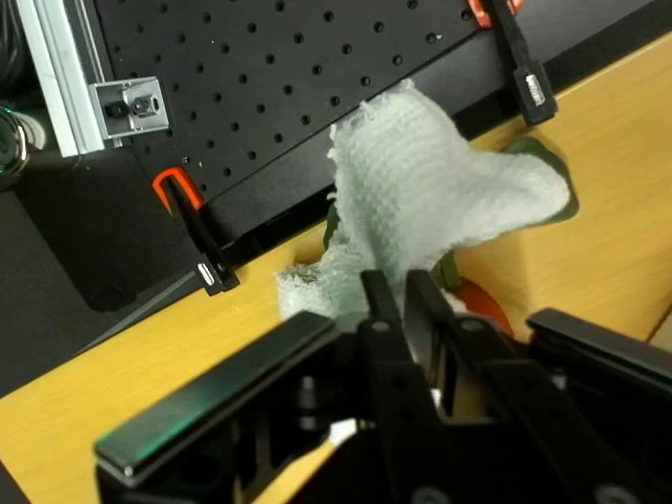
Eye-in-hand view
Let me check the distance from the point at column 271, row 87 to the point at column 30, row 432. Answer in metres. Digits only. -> 0.466
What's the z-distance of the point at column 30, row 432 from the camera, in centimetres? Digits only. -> 55.3
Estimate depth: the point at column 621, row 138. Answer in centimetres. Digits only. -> 34.9
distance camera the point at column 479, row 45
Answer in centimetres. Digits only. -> 34.9
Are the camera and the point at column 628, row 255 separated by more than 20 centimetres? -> Yes
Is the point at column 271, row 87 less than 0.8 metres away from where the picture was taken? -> Yes
